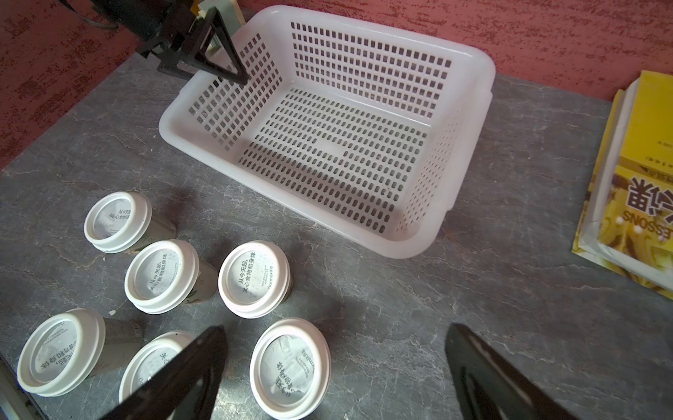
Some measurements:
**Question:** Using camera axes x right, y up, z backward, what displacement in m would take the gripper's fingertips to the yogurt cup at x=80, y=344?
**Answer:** (-0.242, -0.074, -0.130)

